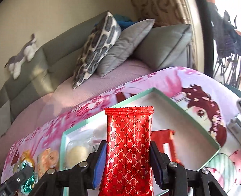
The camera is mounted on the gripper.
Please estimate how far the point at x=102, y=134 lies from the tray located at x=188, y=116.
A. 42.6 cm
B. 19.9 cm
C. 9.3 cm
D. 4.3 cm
B
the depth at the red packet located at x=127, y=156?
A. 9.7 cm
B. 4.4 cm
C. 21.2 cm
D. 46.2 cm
A
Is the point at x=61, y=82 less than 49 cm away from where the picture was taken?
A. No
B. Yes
A
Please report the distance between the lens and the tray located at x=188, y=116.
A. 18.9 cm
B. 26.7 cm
A
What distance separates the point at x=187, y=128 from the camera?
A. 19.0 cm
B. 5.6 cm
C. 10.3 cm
A
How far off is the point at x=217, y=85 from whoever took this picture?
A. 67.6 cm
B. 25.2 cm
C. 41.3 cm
B
